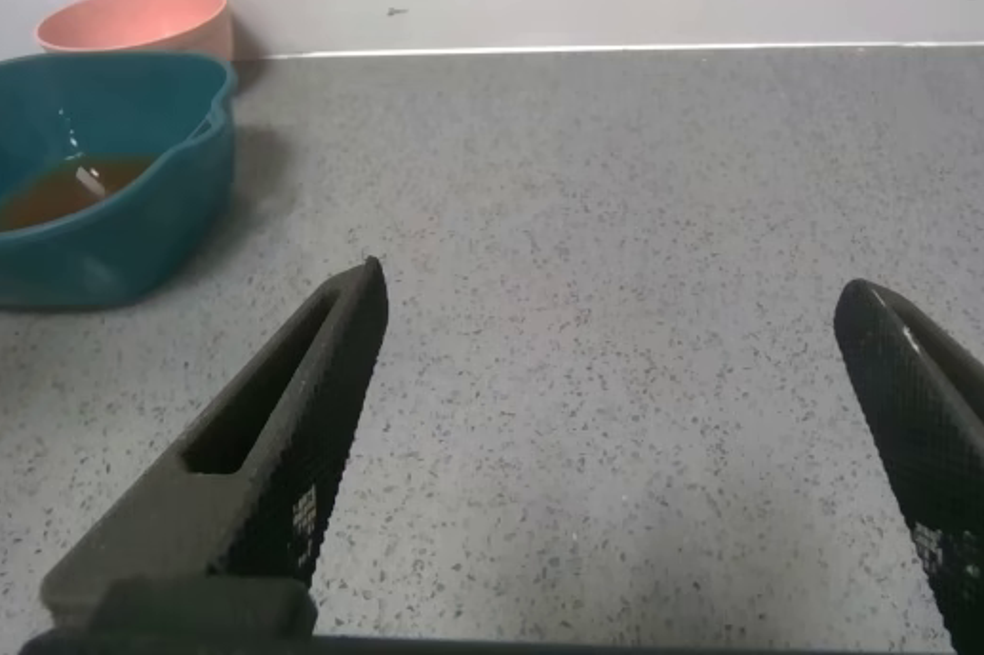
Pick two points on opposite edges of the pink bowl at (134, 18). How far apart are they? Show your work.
Actual size ~ 15.4 cm
Edge pixels: (53, 14), (231, 21)
Size in pixels = sqrt((231 - 53)**2 + (21 - 14)**2) = 178 px
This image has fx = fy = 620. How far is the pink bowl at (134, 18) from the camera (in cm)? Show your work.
Distance from the camera = focal length * actual size / size in pixels = 620 * 15.4 / 178 = 53.6 cm
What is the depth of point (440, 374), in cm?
32.9
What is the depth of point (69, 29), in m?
0.53
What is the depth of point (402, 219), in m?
0.43
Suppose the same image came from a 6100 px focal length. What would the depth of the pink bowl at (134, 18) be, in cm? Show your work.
Distance from the camera = focal length * actual size / size in pixels = 6100 * 15.4 / 178 = 527.8 cm
